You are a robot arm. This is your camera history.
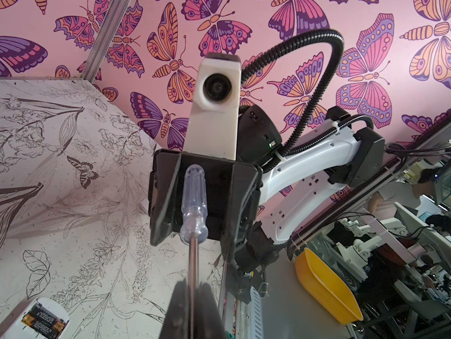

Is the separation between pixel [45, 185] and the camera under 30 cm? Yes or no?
No
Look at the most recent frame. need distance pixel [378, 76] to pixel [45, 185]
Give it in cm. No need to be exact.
About 91 cm
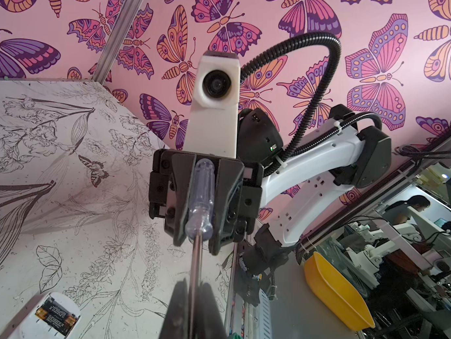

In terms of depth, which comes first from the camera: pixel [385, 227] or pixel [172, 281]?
Pixel [172, 281]
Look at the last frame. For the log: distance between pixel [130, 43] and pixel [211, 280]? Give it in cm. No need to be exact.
About 78 cm
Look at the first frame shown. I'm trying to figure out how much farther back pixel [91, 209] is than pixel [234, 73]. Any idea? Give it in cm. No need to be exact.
About 24 cm
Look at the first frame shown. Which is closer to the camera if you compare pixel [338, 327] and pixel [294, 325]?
Pixel [294, 325]
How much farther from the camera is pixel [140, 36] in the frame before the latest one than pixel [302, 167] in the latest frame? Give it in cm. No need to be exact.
38 cm
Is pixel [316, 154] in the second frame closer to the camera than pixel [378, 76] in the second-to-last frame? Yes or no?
Yes
